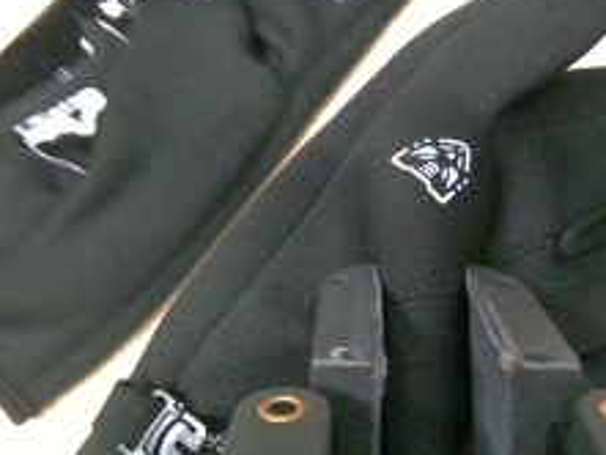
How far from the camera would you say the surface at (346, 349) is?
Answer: 2.9 in
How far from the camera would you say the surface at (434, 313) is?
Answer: 3.4 in
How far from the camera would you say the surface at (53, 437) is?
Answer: 5.8 in
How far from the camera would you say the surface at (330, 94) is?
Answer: 6.7 in
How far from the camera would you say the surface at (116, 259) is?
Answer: 5.9 in
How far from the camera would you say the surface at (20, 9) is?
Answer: 8.2 in
